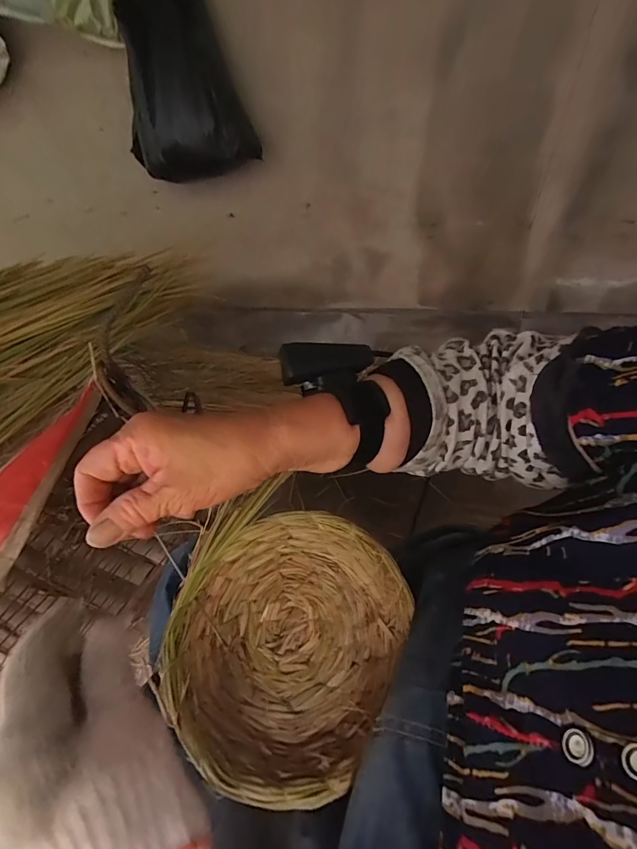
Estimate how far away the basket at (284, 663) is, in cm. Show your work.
Opposite edges: (329, 513), (223, 796)
Actual size ~ 23.6 cm
Size in the image = sqrt((329 - 223)**2 + (796 - 513)**2) = 302 px
Focal length ~ 400 px
Distance = focal length * actual size / size in the image = 400 * 23.6 / 302 = 31.3 cm
